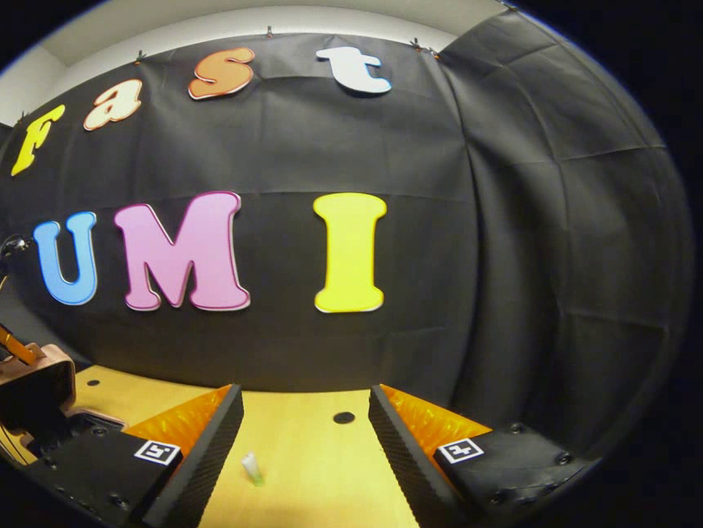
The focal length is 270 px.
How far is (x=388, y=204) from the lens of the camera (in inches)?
23.63

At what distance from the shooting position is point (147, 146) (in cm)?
46.4

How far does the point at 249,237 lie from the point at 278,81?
0.50 m

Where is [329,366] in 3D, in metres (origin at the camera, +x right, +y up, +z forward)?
(-0.049, -0.304, 0.638)

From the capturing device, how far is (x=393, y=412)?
10.6 cm

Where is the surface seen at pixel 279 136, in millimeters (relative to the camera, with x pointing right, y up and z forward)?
(-156, 349, 539)

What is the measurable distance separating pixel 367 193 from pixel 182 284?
502mm

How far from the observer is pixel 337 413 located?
1.859 feet

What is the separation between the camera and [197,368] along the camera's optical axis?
0.59 metres

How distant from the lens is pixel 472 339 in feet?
2.22

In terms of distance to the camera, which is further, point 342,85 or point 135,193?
point 342,85

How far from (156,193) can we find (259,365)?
1.884 ft

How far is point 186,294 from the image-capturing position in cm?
53.0

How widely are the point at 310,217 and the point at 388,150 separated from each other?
0.902 feet

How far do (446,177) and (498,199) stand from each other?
6.08 inches

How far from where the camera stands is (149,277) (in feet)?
1.65

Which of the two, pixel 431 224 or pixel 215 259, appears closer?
pixel 215 259

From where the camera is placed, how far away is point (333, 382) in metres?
0.66

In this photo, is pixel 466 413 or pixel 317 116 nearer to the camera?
pixel 317 116

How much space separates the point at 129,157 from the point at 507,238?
3.366 feet

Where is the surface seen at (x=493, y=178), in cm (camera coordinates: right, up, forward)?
(39.1, 25.5, 59.5)
